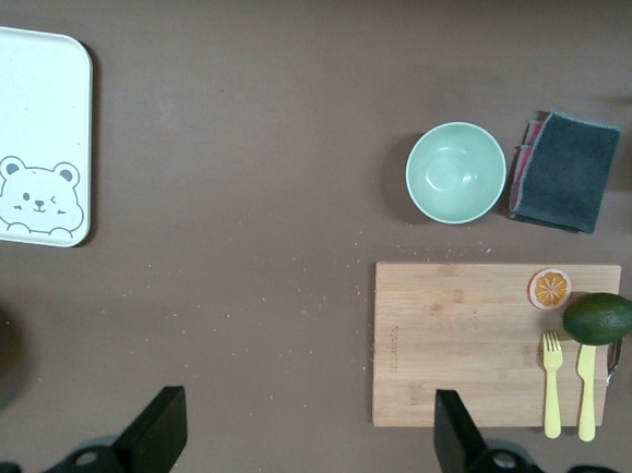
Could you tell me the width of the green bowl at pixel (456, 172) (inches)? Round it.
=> 5 in.
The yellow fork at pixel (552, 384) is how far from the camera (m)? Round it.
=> 0.58 m.
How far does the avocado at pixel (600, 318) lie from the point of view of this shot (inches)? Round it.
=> 20 in.
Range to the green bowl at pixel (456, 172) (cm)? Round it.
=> 54 cm.
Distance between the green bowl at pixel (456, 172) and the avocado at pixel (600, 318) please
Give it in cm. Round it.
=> 25 cm.
